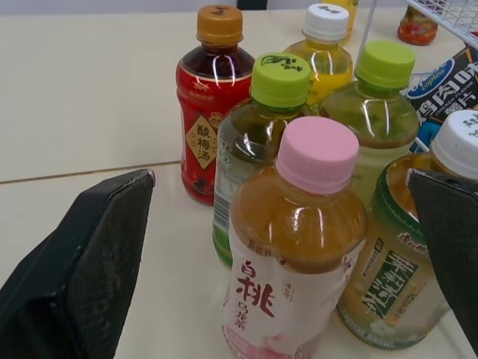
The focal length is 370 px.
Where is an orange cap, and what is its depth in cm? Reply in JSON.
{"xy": [220, 25], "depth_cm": 23.1}
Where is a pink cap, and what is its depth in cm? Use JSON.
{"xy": [317, 156], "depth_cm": 13.4}
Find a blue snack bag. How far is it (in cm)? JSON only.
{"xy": [446, 86], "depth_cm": 32.4}
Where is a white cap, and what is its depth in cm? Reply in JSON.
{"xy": [477, 145], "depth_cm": 14.4}
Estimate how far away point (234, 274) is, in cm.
17.6
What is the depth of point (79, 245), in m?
0.062
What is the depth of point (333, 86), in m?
0.258
